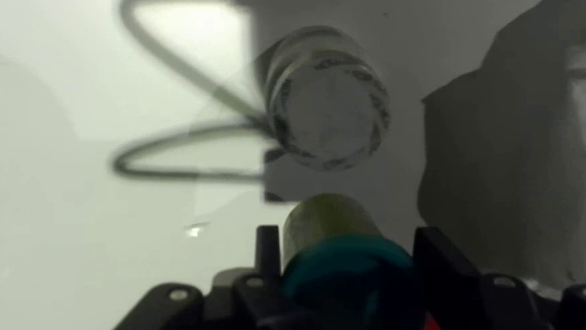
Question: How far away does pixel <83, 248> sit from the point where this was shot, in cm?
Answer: Approximately 28.6 cm.

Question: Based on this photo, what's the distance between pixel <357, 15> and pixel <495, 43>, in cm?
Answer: Approximately 6.7 cm.

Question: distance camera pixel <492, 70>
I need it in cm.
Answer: The camera is 25.0 cm from pixel <492, 70>.

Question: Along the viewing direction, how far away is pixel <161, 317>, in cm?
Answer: Looks like 10.5 cm.

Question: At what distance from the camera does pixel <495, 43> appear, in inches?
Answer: It's 9.7 in away.

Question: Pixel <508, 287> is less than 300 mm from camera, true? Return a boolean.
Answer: True

